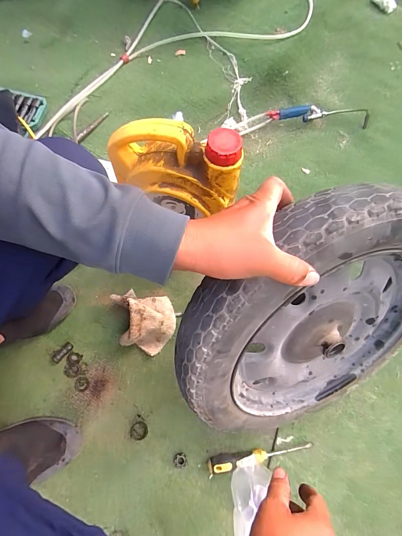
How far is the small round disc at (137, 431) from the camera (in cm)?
56.7
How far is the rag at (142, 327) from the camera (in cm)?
59.2
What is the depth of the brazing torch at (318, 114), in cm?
77.1
